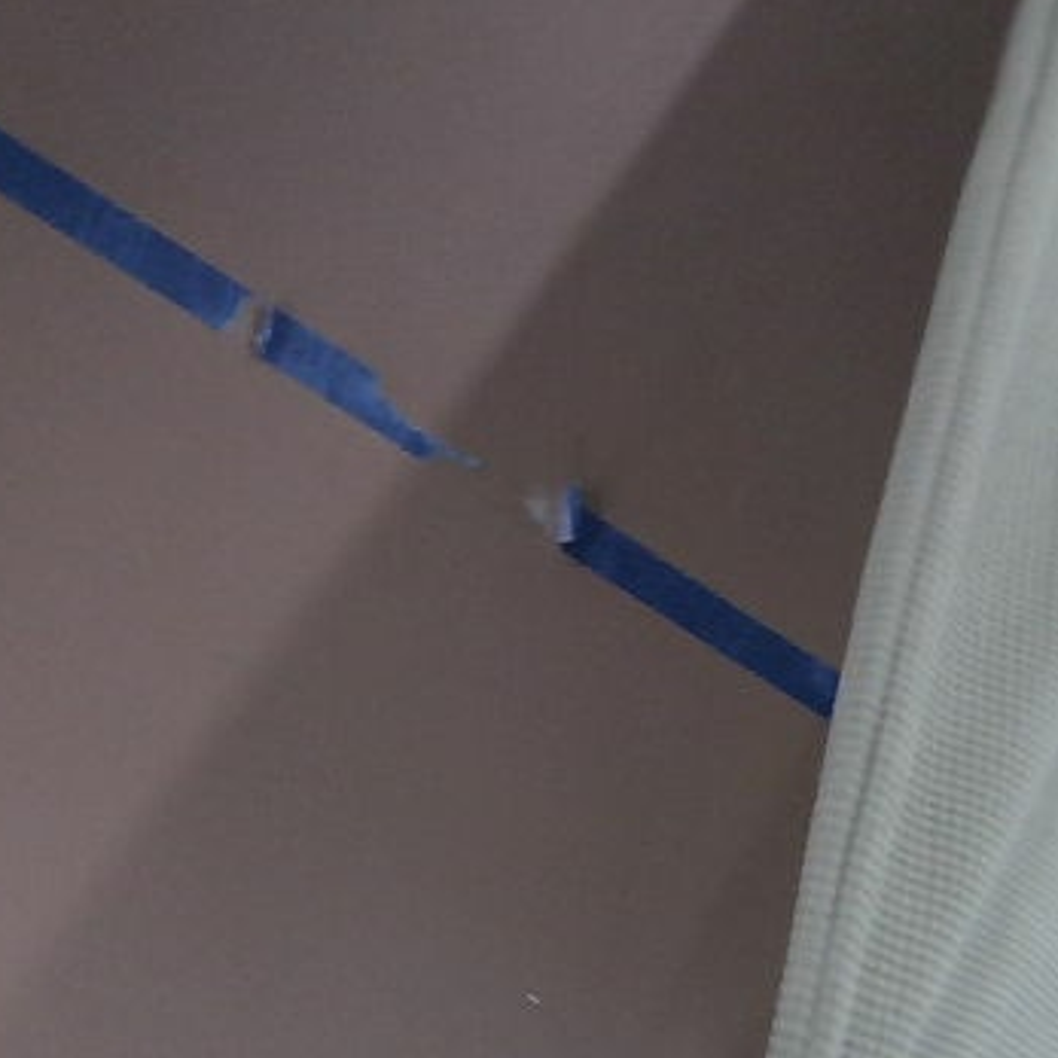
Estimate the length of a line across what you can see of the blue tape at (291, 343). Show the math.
Actual size ≈ 4.8 cm
Edges: (262, 326), (470, 465)
Apparent size = sqrt((470 - 262)^2 + (465 - 326)^2) = 250 px
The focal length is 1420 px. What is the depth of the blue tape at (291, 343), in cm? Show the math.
Depth = focal length * actual size / apparent size = 1420 * 4.8 / 250 = 27.3 cm
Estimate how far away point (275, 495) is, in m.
0.28
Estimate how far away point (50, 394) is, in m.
0.27
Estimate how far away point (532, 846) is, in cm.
29.7
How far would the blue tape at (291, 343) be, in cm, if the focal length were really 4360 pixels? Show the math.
Depth = focal length * actual size / apparent size = 4360 * 4.8 / 250 = 83.7 cm
